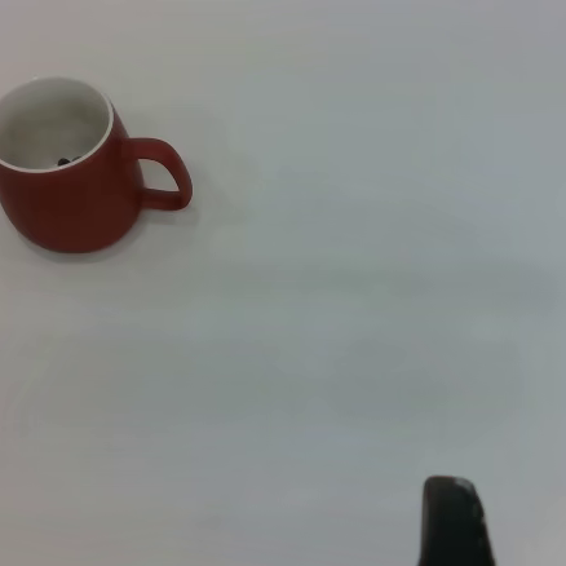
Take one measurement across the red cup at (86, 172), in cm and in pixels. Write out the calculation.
Actual size ≈ 11.4 cm
Opposite edges: (38, 79), (120, 238)
Size in pixels = sqrt((120 - 38)^2 + (238 - 79)^2) = 179 px
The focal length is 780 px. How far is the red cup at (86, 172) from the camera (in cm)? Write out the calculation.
Depth = focal length * actual size / size in pixels = 780 * 11.4 / 179 = 49.7 cm
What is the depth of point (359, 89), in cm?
62.8
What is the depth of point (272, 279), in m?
0.540
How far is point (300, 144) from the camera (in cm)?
59.9
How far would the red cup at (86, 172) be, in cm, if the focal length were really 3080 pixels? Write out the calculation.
Depth = focal length * actual size / size in pixels = 3080 * 11.4 / 179 = 196.2 cm
